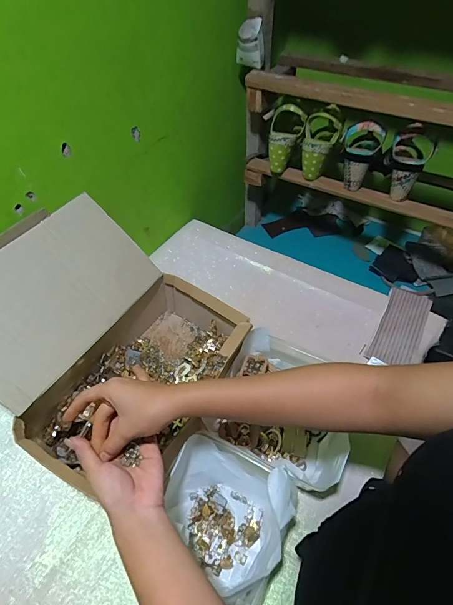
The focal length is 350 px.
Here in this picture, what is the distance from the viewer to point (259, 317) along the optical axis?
2.350ft

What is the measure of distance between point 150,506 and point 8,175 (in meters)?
0.461

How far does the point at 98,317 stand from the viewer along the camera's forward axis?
1.852 ft

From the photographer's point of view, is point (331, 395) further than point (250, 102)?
No

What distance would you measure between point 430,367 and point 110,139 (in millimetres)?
600

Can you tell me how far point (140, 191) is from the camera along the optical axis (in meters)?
0.739

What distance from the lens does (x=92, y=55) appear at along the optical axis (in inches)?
21.24

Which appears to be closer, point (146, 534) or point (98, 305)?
point (146, 534)

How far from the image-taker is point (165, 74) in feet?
2.281

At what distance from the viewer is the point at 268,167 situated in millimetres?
870

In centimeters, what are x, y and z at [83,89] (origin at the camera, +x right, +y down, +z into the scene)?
(-22.1, -32.8, 54.1)

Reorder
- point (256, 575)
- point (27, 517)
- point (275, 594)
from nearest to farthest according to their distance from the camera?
1. point (256, 575)
2. point (275, 594)
3. point (27, 517)

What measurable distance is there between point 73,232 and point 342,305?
20.70 inches

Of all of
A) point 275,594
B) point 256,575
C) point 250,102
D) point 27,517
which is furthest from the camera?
point 250,102

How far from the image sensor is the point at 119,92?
0.609m

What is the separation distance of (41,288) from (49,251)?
0.060m

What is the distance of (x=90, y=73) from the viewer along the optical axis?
54.6 centimetres

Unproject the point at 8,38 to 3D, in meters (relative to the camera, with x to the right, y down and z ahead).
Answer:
(-0.263, -0.318, 0.424)

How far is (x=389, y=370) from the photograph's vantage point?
1.144 feet

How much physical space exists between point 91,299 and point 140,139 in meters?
0.326

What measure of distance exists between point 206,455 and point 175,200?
61.0cm

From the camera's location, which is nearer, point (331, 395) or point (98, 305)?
point (331, 395)

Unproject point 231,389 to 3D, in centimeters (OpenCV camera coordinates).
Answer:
(0.5, 9.0, 36.6)
